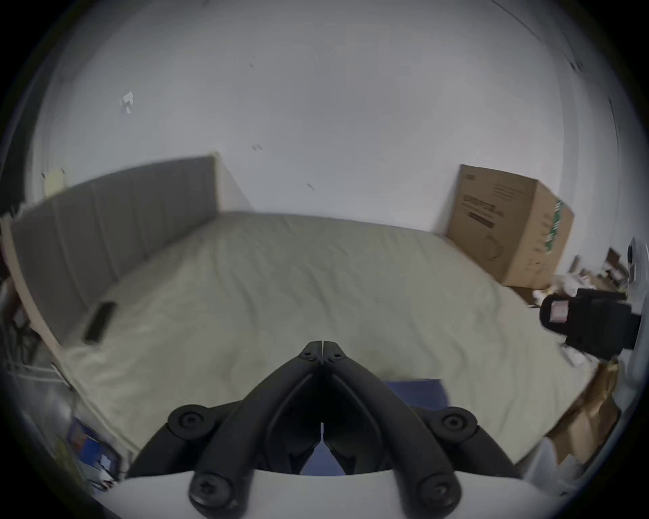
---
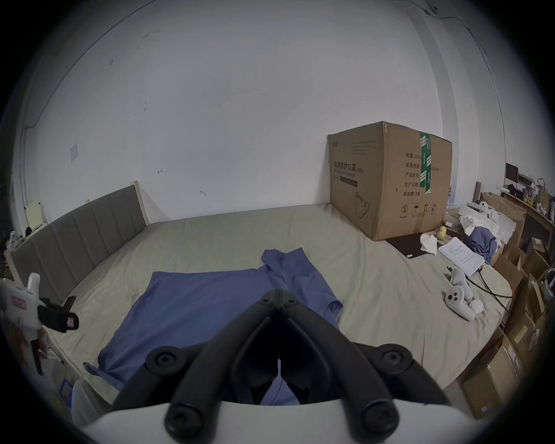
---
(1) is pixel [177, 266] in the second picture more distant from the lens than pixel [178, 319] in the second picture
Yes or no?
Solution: Yes.
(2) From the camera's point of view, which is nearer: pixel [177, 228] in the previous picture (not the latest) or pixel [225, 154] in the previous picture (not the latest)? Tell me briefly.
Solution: Pixel [177, 228] in the previous picture (not the latest) is nearer the lens.
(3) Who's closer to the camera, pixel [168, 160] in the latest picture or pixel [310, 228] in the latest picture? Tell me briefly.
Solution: Pretty sure it's pixel [310, 228] in the latest picture.
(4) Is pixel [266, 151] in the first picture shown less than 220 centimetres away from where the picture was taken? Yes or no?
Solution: Yes.
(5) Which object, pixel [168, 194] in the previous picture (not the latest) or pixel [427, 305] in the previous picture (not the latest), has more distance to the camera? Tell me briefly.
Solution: Pixel [168, 194] in the previous picture (not the latest), by depth.
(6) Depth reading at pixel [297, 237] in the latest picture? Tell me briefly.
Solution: I'd estimate 72 centimetres.
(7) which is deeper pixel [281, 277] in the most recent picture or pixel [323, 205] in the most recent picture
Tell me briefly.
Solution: Pixel [323, 205] in the most recent picture is farther.
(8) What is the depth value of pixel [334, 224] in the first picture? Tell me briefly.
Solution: About 100 centimetres.
